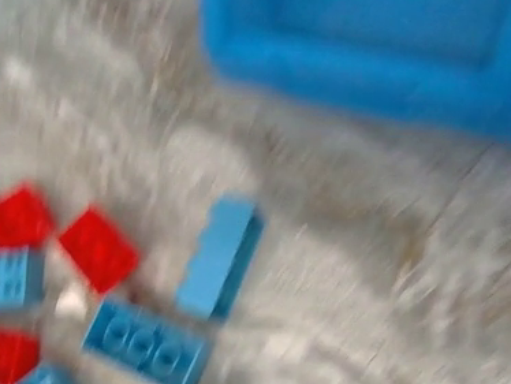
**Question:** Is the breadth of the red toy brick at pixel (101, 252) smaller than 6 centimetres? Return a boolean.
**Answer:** true

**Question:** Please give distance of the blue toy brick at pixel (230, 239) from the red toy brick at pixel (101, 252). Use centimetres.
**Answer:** Best guess: 7.8 centimetres.

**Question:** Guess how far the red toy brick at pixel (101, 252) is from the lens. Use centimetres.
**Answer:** The red toy brick at pixel (101, 252) sits about 30.4 centimetres away.

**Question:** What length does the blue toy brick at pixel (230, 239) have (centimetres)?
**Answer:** Somewhere around 6.6 centimetres.

